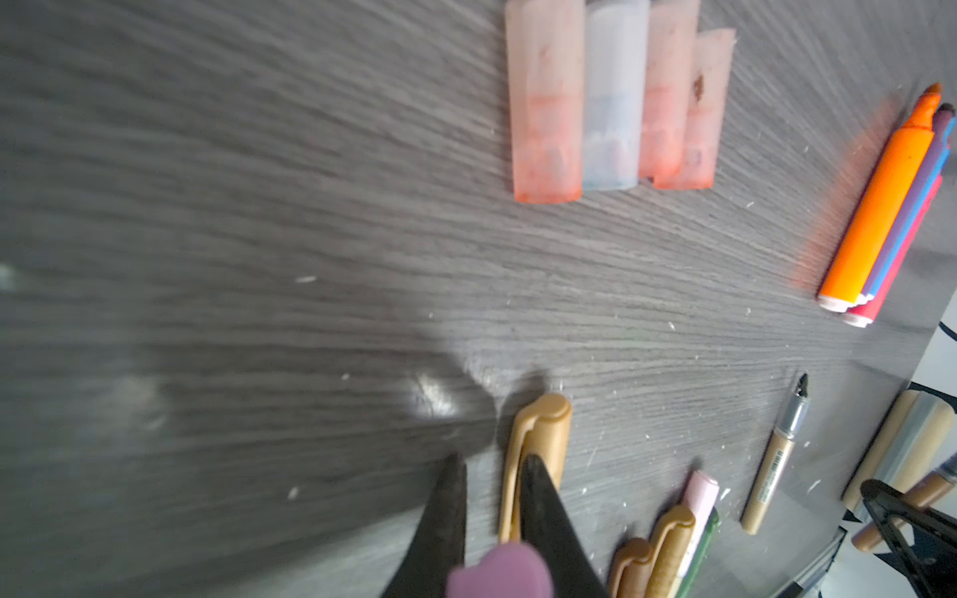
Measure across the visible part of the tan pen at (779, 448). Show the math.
Real span ≈ 12.0 cm
Opposite edges: (749, 534), (807, 374)
Span in pixels = √((807 - 749)² + (534 - 374)²) = 170 px
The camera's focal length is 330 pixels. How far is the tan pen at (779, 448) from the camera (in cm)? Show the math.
Depth = focal length · real span / span in pixels = 330 · 12.0 / 170 = 23.3 cm
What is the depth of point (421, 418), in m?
0.09
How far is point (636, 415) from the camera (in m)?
0.14
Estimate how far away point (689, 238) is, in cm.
12.1
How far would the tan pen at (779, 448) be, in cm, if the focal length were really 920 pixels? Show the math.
Depth = focal length · real span / span in pixels = 920 · 12.0 / 170 = 64.9 cm
